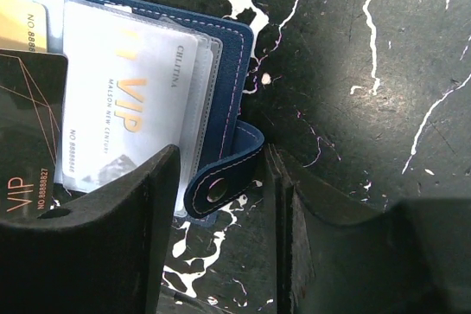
From the end effector fingertips to the dark credit card seen at (x=12, y=89) it is 8.7 centimeters.
To be in line with the card holder seen at (x=230, y=145), the fingertips should slide 0.4 centimeters right.
The range from the camera to the card holder seen at (x=230, y=145) is 14.9 centimeters.
